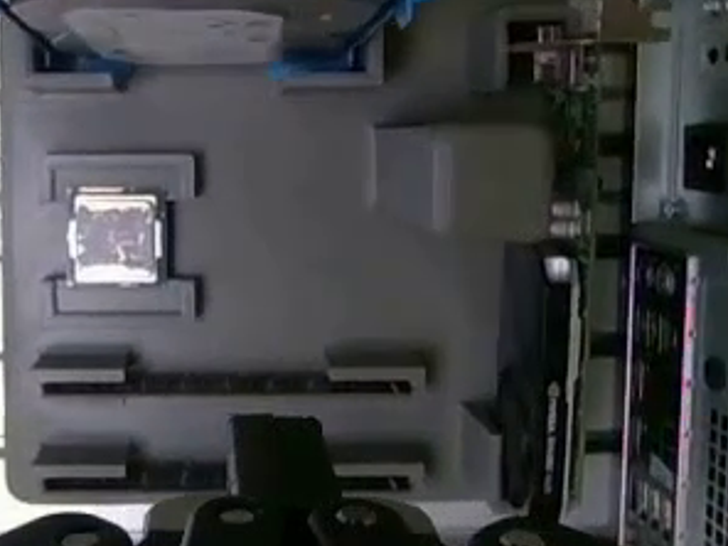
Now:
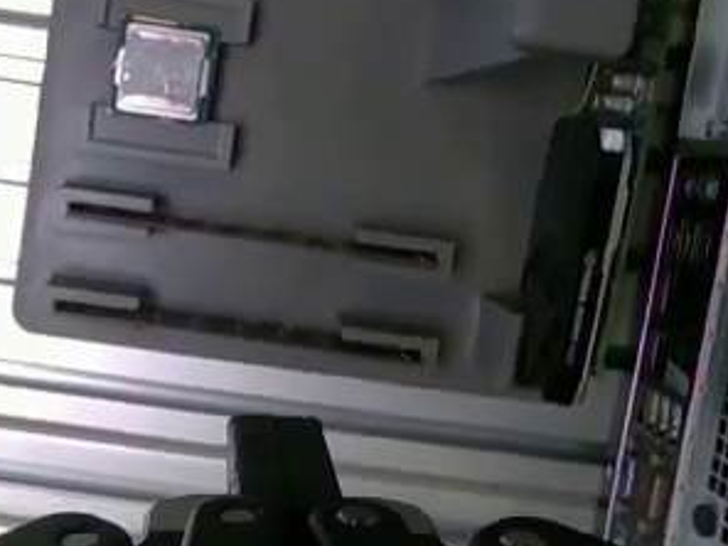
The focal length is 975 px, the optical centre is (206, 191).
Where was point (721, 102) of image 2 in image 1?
[671, 181]
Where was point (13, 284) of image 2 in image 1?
[3, 456]
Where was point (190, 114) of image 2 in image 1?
[149, 276]
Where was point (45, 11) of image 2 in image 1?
out of view
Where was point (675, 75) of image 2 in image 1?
[621, 160]
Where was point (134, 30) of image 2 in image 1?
[81, 203]
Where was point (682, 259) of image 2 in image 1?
[651, 348]
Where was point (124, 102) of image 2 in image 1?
[82, 273]
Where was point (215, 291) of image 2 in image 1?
[199, 439]
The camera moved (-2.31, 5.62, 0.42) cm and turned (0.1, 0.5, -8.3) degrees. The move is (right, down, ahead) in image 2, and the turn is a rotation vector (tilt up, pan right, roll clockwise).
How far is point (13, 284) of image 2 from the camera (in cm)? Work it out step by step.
Same point in image 1: (3, 456)
Lens distortion: small
With the camera's turn undone = (3, 456) rotated by (-0.1, -0.5, 8.3) degrees = (-42, 426)
Parallax in y = 426 - 284 = 142 px
Pixels from centre = 426 - 191 = 235 px
Depth = (focal length × move down - pixels from centre × move ahead) / parallax = (975 × 5.62 - 235 × 0.42) / 142 = (5479.5 - 98.7) / 142 = 5380.8 / 142 = 37.9 cm
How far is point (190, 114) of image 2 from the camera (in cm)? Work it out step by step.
Same point in image 1: (149, 276)
Lens distortion: small
With the camera's turn undone = (149, 276) rotated by (-0.1, -0.5, 8.3) degrees = (129, 268)
Parallax in y = 268 - 114 = 154 px
Pixels from centre = 268 - 191 = 77 px
Depth = (focal length × move down - pixels from centre × move ahead) / parallax = (975 × 5.62 - 77 × 0.42) / 154 = (5479.5 - 32.34) / 154 = 5447.16 / 154 = 35.4 cm
